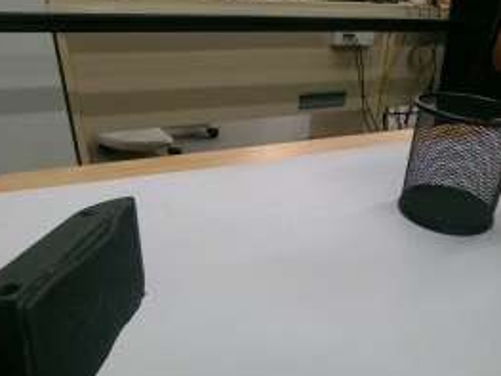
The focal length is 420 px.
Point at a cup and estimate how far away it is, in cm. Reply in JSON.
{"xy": [467, 130], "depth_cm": 30.2}
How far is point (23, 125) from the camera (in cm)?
122.5
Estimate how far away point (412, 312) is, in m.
0.255
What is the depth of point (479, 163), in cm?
31.3
